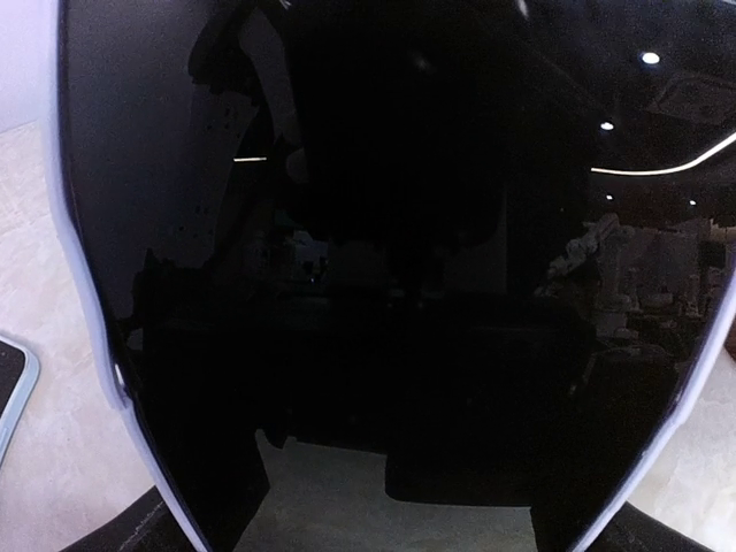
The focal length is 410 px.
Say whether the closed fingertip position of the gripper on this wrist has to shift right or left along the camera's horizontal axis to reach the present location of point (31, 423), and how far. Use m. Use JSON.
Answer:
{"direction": "left", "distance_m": 0.189}

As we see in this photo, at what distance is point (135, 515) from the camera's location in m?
0.061

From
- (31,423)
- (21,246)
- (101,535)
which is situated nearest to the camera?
(101,535)

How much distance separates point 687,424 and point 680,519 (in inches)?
2.16

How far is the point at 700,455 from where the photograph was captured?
0.155m

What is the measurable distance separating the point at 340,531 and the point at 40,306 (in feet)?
0.764

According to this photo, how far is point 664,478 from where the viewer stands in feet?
0.495

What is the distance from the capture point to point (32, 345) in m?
0.190

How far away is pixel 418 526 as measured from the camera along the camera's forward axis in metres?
0.144

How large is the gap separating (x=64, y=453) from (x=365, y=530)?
0.510 feet

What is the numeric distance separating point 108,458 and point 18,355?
0.089 meters

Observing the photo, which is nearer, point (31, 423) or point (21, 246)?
point (31, 423)

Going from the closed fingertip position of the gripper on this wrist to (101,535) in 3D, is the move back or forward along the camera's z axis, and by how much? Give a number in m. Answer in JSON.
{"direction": "back", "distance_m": 0.041}

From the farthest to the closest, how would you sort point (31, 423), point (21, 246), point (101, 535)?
point (21, 246), point (31, 423), point (101, 535)

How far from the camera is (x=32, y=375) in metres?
0.172

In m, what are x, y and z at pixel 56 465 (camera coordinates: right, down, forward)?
(-0.160, 0.097, 0.149)

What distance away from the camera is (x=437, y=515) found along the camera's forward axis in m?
0.145

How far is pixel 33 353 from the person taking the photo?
0.187m

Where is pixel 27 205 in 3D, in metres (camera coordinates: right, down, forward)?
(-0.310, -0.065, 0.273)

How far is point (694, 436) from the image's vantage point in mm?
163

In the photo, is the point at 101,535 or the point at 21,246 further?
the point at 21,246

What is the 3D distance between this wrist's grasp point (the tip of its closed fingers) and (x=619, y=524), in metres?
0.060

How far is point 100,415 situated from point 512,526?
0.204 meters

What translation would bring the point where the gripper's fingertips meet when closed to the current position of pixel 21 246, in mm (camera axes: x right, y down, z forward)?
(-281, -75, 147)

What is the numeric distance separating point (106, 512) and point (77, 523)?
19mm

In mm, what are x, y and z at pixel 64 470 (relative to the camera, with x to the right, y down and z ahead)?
(-154, 98, 148)
